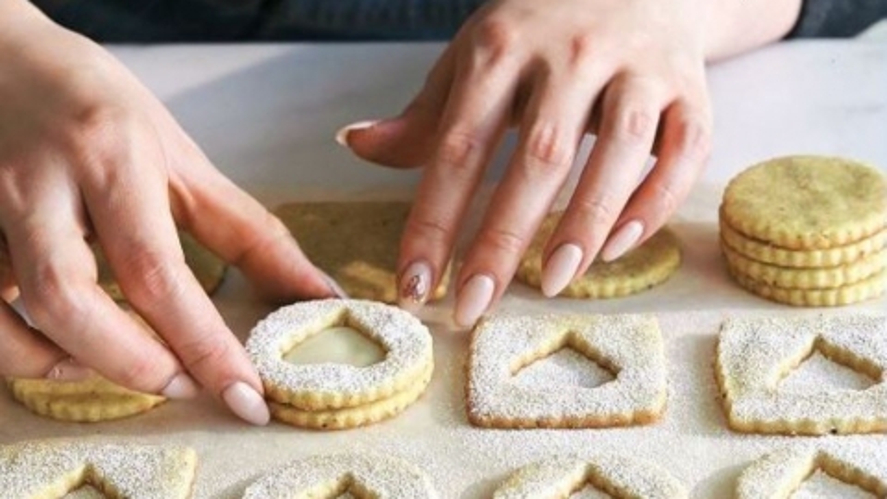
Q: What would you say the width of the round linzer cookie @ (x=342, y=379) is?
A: 5.5 cm.
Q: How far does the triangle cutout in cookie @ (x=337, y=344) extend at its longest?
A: 3.0 cm.
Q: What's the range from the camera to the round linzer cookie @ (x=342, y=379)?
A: 72.9 cm.
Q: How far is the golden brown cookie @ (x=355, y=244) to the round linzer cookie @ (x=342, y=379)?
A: 9.8 cm.
